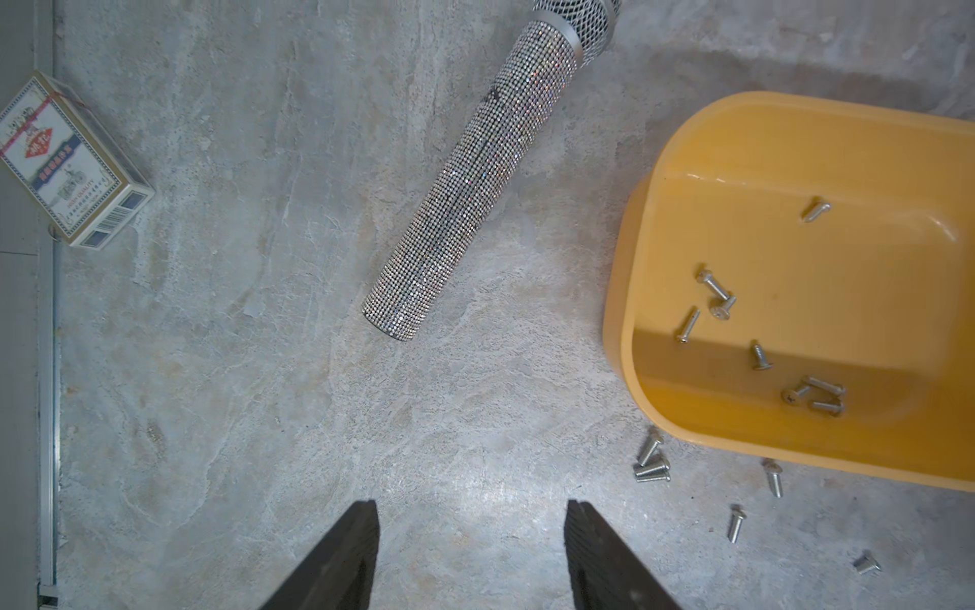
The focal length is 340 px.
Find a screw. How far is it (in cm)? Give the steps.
Location: (695, 312)
Opposite edges: (679, 342), (698, 310)
Apparent size = √((698 - 679)² + (342 - 310)²) = 37 px
Real size ≈ 2.3 cm
Depth = focal length × real size / apparent size = 340 × 2.3 / 37 = 21.1 cm
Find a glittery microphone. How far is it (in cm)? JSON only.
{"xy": [566, 34], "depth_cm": 18.2}
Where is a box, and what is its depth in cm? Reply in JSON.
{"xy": [86, 208], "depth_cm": 22.2}
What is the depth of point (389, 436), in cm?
24.7
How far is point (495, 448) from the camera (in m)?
0.245
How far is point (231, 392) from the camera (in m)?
0.248
